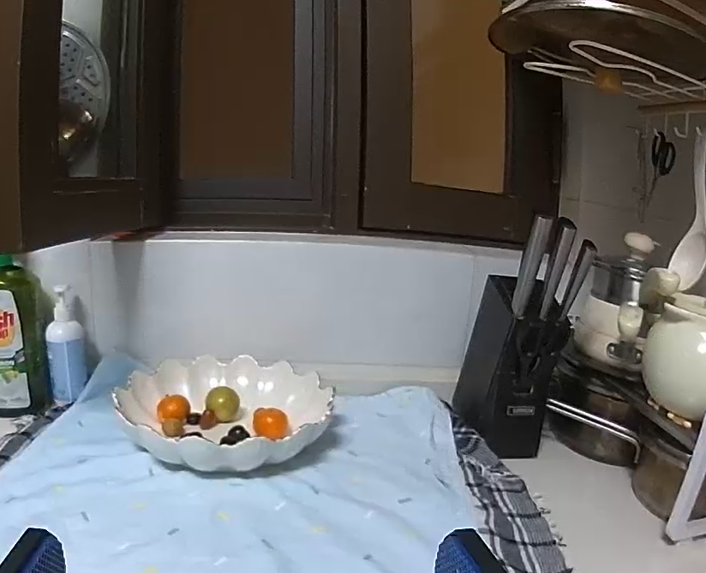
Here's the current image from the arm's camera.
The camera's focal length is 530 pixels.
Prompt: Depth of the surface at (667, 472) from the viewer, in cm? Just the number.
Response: 53.8

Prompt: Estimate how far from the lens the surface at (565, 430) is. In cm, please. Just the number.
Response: 73.0

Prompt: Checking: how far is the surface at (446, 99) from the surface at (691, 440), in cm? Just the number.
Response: 63.2

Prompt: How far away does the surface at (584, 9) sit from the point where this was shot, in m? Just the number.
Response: 0.479

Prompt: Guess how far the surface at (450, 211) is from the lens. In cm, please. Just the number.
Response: 87.7

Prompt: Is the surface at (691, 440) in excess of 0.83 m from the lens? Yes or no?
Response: no

